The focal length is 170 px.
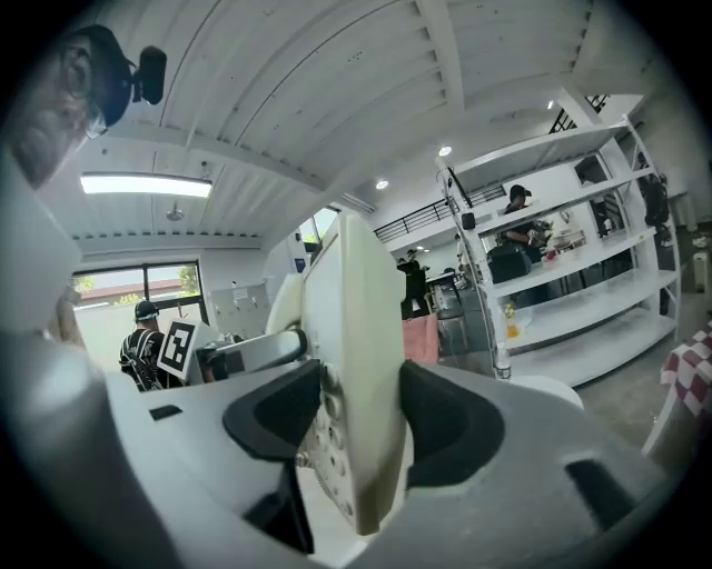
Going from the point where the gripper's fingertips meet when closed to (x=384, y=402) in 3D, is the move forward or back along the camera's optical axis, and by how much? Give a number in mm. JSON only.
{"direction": "back", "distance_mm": 28}

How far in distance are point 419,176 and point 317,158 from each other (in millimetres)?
6271

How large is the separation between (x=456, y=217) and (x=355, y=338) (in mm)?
1731

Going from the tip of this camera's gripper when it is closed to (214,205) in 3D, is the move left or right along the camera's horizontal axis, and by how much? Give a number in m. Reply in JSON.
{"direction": "left", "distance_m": 1.911}

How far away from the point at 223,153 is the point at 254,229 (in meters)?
1.917

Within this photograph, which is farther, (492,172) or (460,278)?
(460,278)

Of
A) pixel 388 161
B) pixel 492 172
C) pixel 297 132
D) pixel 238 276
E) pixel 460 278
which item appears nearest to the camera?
pixel 492 172

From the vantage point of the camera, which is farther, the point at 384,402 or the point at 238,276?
the point at 238,276

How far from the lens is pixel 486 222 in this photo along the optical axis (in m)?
0.859

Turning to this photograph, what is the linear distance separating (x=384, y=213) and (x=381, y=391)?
813.2 cm

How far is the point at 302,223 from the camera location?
2.707 metres

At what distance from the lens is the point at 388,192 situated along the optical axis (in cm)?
711.9

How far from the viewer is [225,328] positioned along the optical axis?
1.941 meters

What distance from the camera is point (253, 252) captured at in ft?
10.028

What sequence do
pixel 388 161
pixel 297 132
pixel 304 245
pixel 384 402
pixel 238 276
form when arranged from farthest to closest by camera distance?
1. pixel 304 245
2. pixel 238 276
3. pixel 388 161
4. pixel 297 132
5. pixel 384 402

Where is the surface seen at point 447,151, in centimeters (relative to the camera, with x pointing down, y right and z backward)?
(-444.1, 314.2, -453.1)

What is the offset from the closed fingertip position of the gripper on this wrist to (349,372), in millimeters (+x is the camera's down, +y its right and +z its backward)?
(-6, 3, 29)

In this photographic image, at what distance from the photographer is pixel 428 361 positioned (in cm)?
118.6

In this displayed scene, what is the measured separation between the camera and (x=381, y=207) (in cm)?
747.2

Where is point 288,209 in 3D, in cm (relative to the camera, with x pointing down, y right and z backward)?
(-115.7, -112.2, -252.1)

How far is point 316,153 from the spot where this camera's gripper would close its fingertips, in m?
2.197

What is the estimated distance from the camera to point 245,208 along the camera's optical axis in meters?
2.111

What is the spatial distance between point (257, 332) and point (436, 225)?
7187 millimetres

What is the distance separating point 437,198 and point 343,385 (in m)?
7.766

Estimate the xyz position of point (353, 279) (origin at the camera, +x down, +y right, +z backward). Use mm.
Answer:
(0, -2, -90)

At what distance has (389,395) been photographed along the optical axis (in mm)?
81
